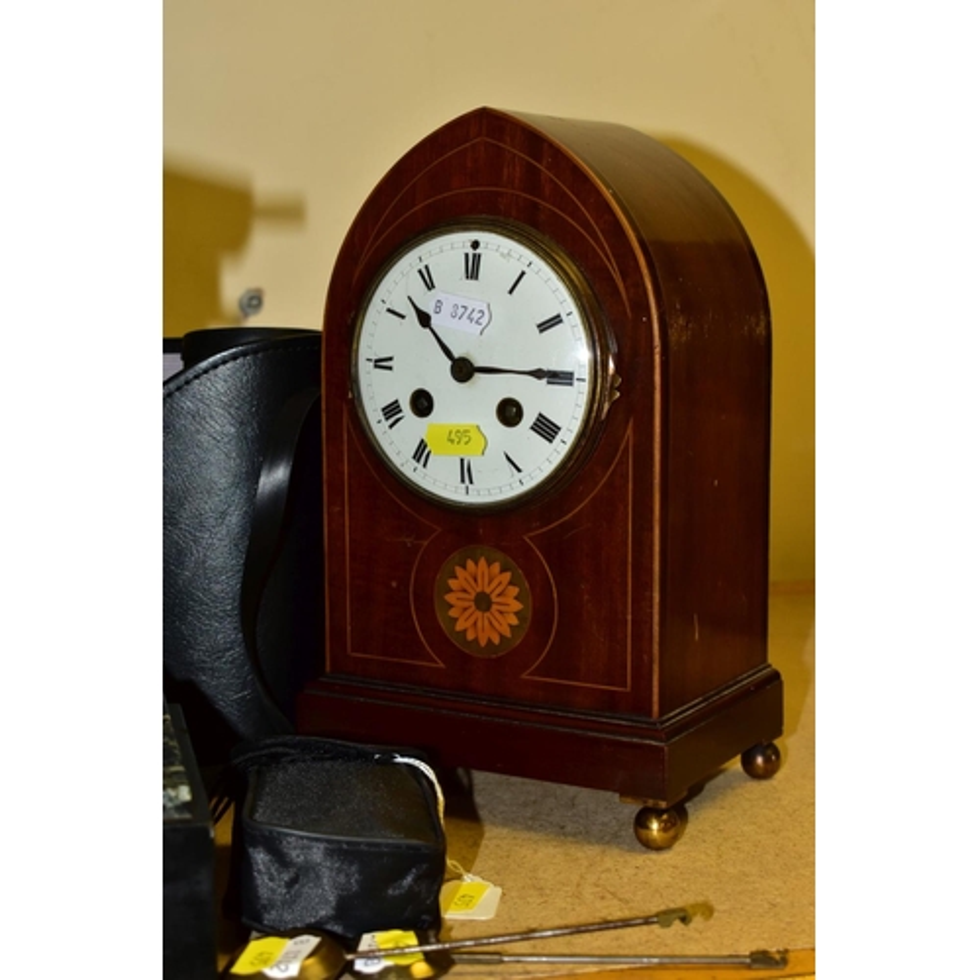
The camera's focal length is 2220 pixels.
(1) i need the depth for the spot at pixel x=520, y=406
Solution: Approximately 76.0 cm.
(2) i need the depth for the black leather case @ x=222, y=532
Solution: Approximately 80.7 cm.
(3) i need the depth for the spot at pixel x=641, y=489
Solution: Approximately 74.9 cm.
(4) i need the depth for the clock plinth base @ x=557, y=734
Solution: Approximately 76.2 cm.
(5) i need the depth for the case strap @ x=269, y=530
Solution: Approximately 79.5 cm.
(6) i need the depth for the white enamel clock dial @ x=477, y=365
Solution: Approximately 76.5 cm.
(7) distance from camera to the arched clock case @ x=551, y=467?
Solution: Approximately 75.5 cm.
